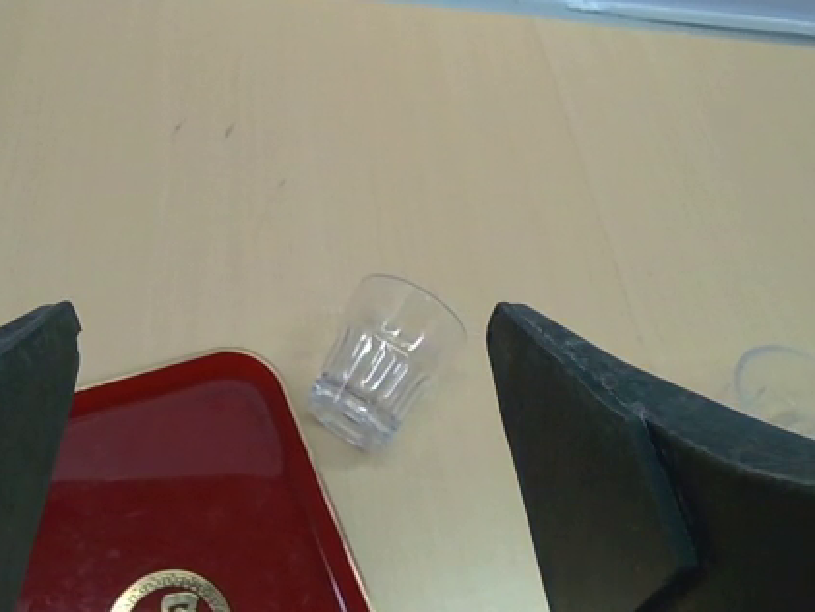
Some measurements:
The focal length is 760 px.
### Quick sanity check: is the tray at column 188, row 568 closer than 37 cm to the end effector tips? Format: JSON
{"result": true}

